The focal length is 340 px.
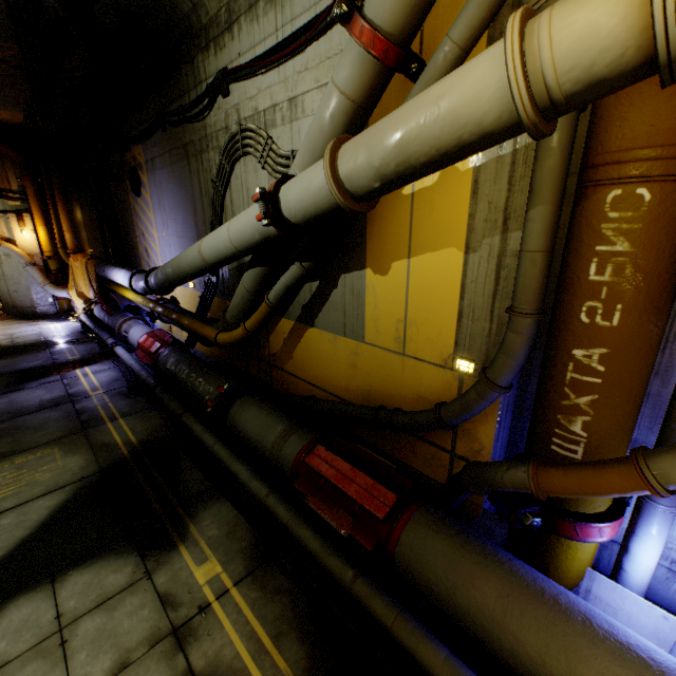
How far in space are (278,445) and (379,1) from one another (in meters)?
4.74

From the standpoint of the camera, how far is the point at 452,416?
359 centimetres

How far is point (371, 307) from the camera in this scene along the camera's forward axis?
446cm

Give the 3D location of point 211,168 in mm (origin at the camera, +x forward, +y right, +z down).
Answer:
(6645, -2481, -3333)

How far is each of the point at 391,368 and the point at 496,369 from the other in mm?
1520

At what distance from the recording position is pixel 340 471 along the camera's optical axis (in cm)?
393

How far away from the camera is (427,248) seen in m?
3.69

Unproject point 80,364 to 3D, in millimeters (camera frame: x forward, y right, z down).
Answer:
(9109, -6932, 726)

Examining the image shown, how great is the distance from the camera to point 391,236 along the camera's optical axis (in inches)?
157

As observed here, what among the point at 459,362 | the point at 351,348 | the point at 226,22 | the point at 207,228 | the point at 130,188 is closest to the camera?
the point at 459,362

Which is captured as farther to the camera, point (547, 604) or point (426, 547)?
point (426, 547)

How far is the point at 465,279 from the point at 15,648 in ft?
17.6

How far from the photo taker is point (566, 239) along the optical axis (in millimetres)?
2715

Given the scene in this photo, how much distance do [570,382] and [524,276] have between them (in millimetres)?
946

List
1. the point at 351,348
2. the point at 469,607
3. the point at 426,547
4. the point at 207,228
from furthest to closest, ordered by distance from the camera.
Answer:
1. the point at 207,228
2. the point at 351,348
3. the point at 426,547
4. the point at 469,607

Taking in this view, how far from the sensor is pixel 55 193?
1350cm

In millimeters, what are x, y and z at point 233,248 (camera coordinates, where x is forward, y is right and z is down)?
(4387, -1350, -1158)

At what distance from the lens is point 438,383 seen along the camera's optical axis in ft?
13.0

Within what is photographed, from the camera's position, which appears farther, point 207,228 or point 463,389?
point 207,228

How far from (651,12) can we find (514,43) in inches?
20.4

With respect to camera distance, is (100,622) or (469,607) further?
(100,622)

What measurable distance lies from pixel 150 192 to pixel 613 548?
38.5ft

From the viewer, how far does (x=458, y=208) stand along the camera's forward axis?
3.34 meters
